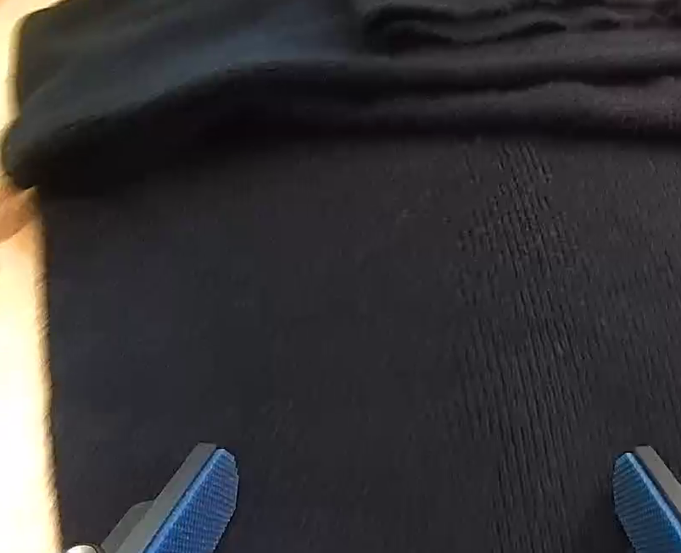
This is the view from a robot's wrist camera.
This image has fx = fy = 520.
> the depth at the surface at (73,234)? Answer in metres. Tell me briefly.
I'd say 0.158 m.
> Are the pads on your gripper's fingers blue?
Yes, they're blue.
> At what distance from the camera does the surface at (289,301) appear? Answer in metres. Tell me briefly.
Maybe 0.133 m.
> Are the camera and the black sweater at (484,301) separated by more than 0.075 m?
Yes
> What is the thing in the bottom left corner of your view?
It's one of your gripper's fingers, with a textured pad.
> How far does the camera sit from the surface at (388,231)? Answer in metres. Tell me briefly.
Its depth is about 0.137 m.
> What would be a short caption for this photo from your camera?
Gripper over dark knit fabric
